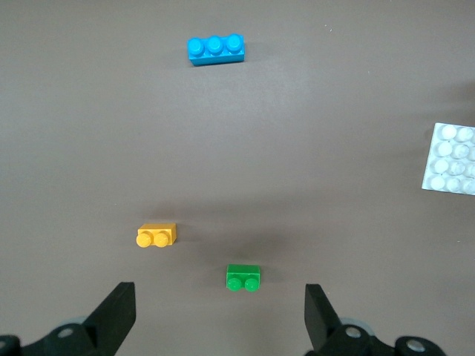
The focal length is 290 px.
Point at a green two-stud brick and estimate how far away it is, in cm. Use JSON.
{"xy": [243, 277], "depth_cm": 53.5}
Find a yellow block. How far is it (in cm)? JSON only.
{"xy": [157, 235], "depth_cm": 51.6}
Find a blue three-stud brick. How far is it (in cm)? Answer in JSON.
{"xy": [215, 50], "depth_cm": 47.1}
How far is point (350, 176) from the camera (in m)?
0.550
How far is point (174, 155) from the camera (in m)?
0.544
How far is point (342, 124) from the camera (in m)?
0.536
